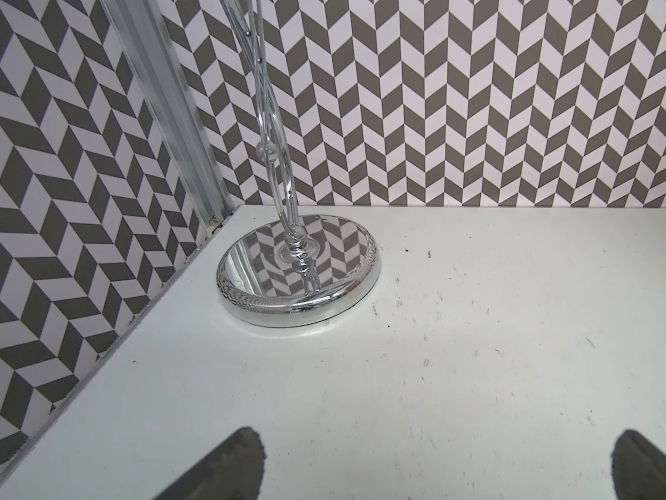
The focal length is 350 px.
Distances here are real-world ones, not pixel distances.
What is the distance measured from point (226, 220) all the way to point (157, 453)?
0.996ft

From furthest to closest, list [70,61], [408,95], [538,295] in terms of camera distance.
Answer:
[408,95], [70,61], [538,295]

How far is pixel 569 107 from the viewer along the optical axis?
37.2 centimetres

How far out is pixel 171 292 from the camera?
0.40 m

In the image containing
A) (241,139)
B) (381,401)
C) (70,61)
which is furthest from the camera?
(241,139)

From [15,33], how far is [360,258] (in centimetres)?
30.9

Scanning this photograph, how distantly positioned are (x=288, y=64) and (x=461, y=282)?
0.31 metres

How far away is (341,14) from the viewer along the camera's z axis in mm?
391

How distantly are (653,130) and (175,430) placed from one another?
57.1cm

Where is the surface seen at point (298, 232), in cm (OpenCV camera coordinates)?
(-3.2, -1.6, 37.2)

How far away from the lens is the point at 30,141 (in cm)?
32.3

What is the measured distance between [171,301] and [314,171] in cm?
22.3

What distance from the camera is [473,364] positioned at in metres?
0.25

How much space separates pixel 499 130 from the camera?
402 millimetres

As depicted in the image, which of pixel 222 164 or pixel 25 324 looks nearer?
pixel 25 324

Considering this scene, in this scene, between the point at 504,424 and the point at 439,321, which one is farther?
the point at 439,321

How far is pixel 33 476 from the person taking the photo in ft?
0.86

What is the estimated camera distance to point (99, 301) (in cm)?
37.4

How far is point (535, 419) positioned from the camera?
0.21 metres

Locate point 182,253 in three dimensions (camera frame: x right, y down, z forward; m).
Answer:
(-0.181, 0.005, 0.481)

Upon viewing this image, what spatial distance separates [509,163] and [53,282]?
1.571ft

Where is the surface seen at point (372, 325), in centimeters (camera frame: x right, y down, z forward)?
(3.7, 6.3, 30.6)
